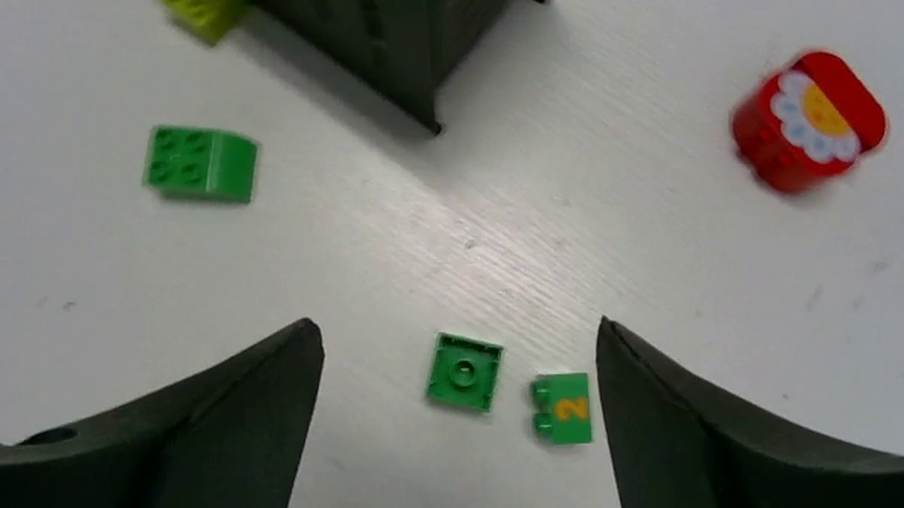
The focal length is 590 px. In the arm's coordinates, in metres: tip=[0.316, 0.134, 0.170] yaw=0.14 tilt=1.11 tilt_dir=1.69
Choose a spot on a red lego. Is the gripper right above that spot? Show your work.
Red lego: pixel (814, 117)
Where the gripper would land: (453, 366)
Gap right in the image ≈ 0.180 m
Gap up in the image ≈ 0.126 m
Image right, in the arm's axes = (cos(yaw), sin(yaw)) = (cos(0.14), sin(0.14)) = (0.990, 0.140)
Image up, in the arm's axes = (-sin(yaw), cos(yaw)) = (-0.140, 0.990)
Move = gap right × image right + gap up × image up = 0.180 × (0.990, 0.140) + 0.126 × (-0.140, 0.990) = (0.161, 0.150) m
Target = tip + move = (0.316, 0.134) + (0.161, 0.150) = (0.477, 0.284) m
Length of the move = √(0.161² + 0.150²) = 0.220 m
Lined up (within 0.02 m)? 0.220 ≥ 0.02, so no
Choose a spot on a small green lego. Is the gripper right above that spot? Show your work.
Small green lego: pixel (191, 163)
Where the gripper would land: (453, 366)
Gap right in the image ≈ -0.133 m
Gap up in the image ≈ 0.097 m
Image right, in the arm's axes = (cos(yaw), sin(yaw)) = (cos(0.14), sin(0.14)) = (0.990, 0.140)
Image up, in the arm's axes = (-sin(yaw), cos(yaw)) = (-0.140, 0.990)
Move = gap right × image right + gap up × image up = -0.133 × (0.990, 0.140) + 0.097 × (-0.140, 0.990) = (-0.145, 0.077) m
Target = tip + move = (0.316, 0.134) + (-0.145, 0.077) = (0.171, 0.211) m
Length of the move = √((-0.145)² + 0.077²) = 0.164 m
Lined up (within 0.02 m)? 0.164 ≥ 0.02, so no
